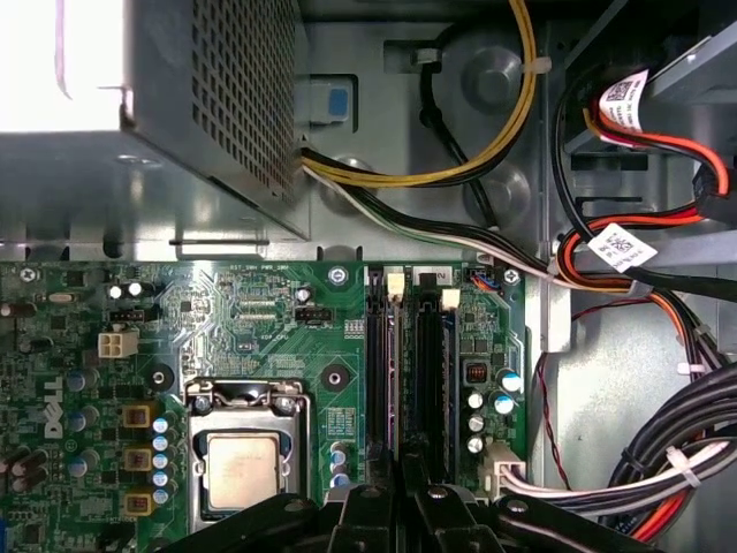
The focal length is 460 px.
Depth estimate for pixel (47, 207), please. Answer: About 109 mm.
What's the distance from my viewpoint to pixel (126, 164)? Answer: About 66 mm.
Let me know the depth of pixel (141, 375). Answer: About 193 mm.
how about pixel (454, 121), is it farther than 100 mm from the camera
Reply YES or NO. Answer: YES.
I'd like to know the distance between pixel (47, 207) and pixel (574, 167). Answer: About 191 mm.
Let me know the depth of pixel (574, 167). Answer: About 196 mm.
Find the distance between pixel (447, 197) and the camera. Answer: About 200 mm.
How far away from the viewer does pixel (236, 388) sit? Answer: About 191 mm.
